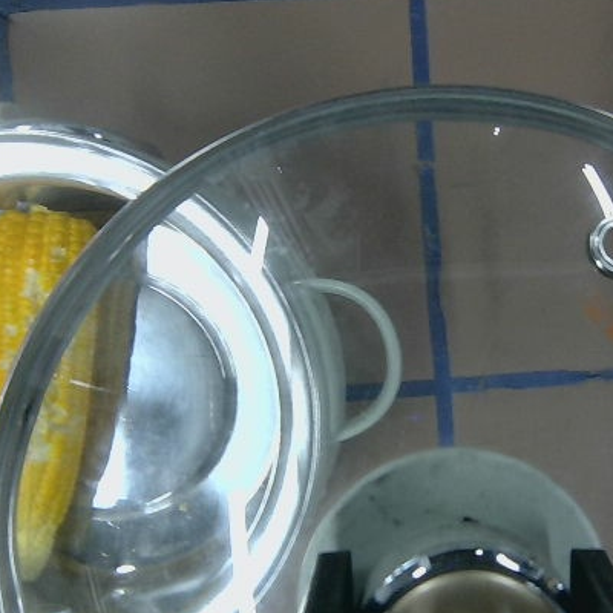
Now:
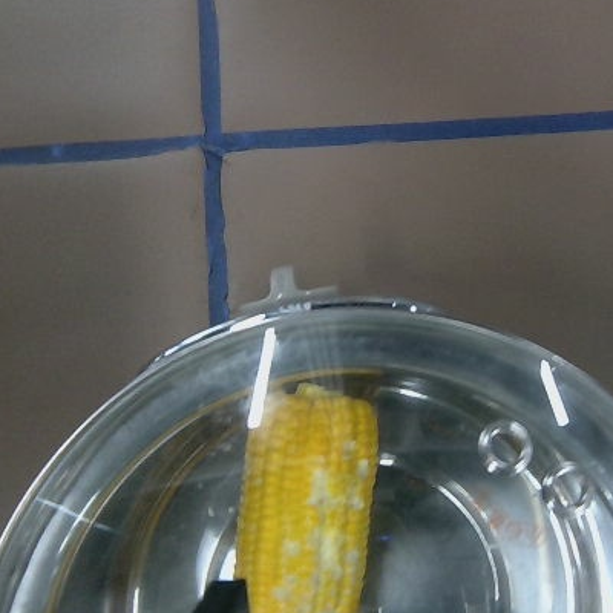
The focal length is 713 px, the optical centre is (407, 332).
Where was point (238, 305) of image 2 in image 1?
hidden
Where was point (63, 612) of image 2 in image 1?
out of view
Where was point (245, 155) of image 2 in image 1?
[29, 15]
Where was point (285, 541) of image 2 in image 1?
[6, 325]
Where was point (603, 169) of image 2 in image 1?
[351, 31]
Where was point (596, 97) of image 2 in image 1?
out of view
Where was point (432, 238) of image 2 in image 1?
[196, 92]
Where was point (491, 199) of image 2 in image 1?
[249, 58]
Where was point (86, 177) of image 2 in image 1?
out of view
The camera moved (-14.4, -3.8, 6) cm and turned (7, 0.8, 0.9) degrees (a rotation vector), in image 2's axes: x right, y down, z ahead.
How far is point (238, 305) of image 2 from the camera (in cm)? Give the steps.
Same point in image 1: hidden, so can't triangulate
Depth ≈ 36.1 cm
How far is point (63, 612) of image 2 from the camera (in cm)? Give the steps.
Same point in image 1: out of view, so can't triangulate
Depth ≈ 23.7 cm
